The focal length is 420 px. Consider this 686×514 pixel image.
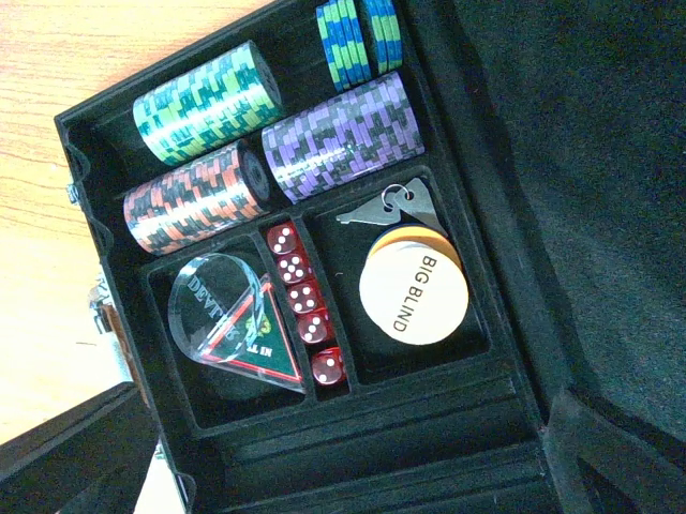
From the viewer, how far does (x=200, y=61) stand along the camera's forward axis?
22.1cm

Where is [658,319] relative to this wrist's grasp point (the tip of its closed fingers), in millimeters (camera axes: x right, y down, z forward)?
(102, -13, 41)

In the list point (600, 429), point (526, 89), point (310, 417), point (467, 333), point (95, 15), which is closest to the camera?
point (600, 429)

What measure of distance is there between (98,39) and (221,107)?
5.24 inches

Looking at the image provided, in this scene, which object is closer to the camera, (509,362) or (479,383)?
(509,362)

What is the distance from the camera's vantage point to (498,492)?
214 mm

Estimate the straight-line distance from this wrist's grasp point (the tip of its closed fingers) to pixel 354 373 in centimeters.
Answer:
12.3

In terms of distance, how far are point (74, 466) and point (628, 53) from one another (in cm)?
15.8

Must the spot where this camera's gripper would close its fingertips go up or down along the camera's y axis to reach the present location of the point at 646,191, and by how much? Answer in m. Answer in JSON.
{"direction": "up", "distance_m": 0.053}

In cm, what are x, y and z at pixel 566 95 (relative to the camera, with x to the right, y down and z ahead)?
(7.5, -5.4, 14.0)

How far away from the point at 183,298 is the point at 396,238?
12.7 centimetres

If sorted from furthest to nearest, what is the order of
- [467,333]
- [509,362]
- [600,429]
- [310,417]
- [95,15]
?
[95,15], [310,417], [467,333], [509,362], [600,429]

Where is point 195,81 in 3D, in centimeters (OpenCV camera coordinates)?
(-7.2, -8.5, 20.2)

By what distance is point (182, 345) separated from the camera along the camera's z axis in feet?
0.78

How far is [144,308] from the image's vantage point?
0.23 metres

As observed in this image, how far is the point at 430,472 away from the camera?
211mm

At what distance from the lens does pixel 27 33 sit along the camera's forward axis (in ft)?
0.90

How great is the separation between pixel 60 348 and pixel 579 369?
0.31 m

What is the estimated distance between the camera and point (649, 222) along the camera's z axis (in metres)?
0.13

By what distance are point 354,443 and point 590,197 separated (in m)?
0.17

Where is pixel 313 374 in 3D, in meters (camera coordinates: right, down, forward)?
(-0.016, 0.063, 0.223)

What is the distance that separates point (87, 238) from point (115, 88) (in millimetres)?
102

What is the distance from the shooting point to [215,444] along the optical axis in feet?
0.81

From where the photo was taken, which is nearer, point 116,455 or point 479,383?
point 116,455

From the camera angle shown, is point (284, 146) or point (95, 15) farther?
point (95, 15)

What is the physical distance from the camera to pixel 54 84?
0.27m

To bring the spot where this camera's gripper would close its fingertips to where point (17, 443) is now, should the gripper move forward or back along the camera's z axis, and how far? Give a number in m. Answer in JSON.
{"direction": "back", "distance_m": 0.032}
